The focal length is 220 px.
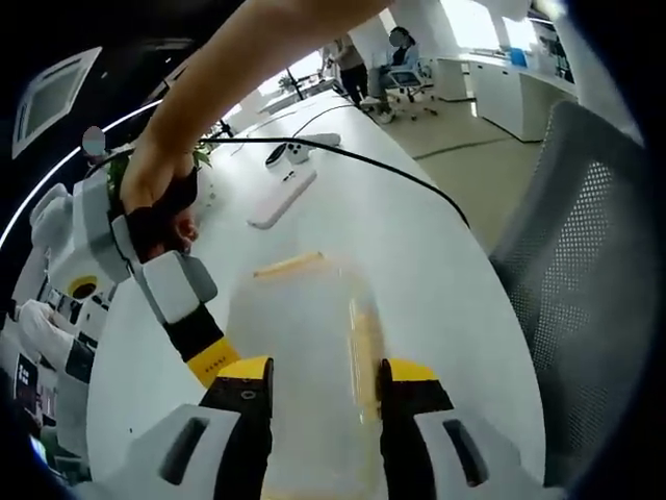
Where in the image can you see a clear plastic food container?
(307, 333)

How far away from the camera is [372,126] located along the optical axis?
485 millimetres

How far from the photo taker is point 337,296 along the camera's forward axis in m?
0.228

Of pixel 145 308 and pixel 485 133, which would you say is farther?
pixel 485 133

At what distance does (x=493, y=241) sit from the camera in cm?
104.1

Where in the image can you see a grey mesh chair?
(593, 271)

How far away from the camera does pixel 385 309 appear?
7.81 inches

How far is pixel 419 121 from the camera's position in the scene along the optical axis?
2.269 m

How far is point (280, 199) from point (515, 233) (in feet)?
1.173

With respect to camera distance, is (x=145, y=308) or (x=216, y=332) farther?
(x=145, y=308)

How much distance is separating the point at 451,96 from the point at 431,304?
4.050 metres

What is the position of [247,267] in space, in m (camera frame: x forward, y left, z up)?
(0.317, 0.123, -0.014)

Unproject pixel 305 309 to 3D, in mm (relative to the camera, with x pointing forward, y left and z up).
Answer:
(232, 25, -56)

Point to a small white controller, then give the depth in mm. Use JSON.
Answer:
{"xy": [286, 152], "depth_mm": 482}

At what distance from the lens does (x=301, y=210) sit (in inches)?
13.81

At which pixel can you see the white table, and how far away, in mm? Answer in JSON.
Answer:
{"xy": [447, 261], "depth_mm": 201}

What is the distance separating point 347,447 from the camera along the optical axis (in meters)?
0.130

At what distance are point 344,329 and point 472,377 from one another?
127mm

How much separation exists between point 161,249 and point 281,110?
5.365 ft

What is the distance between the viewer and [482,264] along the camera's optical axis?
18.3 centimetres

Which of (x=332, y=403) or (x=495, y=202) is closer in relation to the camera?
(x=332, y=403)

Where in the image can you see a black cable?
(395, 171)
